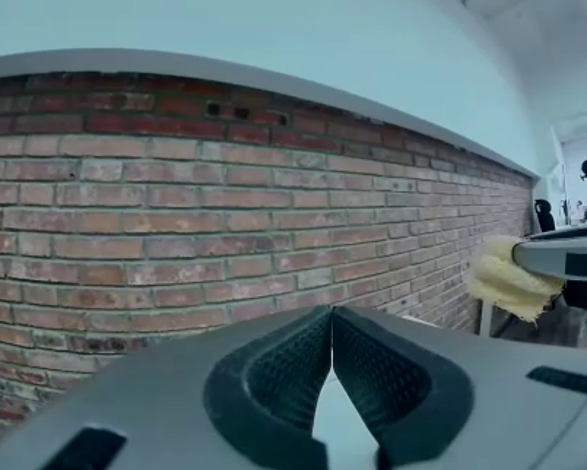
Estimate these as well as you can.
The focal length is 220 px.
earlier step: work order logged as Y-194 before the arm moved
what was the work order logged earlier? Y-194
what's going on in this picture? a dark two-fingered gripper is over a grey surface in front of a wall, with a pale yellow, fluffy-looking thing off to the right.
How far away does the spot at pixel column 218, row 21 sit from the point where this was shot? Roughly 35.5 cm.
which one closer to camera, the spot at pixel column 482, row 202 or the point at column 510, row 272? The point at column 510, row 272.
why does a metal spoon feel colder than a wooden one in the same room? metal conducts heat away from your hand faster than wood does.
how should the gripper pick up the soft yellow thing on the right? pinch it gently by a loose fold
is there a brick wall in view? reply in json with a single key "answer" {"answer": "yes"}
